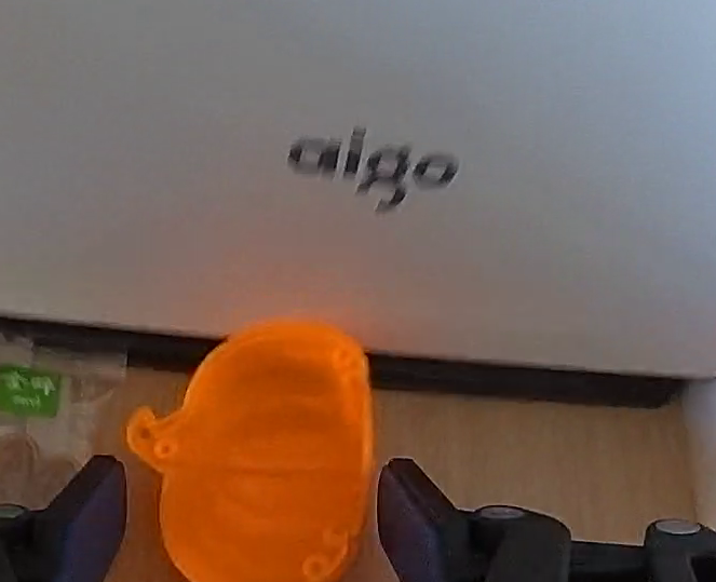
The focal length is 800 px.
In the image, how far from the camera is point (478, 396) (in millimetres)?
195

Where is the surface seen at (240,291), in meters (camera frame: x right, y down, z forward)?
(-0.025, 0.000, 0.173)

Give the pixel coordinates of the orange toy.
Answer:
[262,463]

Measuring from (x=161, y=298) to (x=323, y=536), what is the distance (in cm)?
6.4

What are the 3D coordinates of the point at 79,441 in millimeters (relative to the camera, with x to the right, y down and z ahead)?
(-61, 33, 167)

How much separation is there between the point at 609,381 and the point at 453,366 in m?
0.042

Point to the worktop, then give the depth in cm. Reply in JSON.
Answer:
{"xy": [511, 452], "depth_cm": 18.5}

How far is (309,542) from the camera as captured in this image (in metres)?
0.146

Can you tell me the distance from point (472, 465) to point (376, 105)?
0.088 metres

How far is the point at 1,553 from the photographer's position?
79 millimetres

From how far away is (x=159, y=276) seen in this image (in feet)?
0.555

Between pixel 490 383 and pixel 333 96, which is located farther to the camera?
pixel 490 383

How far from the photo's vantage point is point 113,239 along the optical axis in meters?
0.161

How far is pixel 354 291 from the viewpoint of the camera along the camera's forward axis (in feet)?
0.569

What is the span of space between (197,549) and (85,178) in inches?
2.92

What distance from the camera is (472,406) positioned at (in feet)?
0.632

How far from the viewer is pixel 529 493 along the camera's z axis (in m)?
0.179

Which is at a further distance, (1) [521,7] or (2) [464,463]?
(2) [464,463]
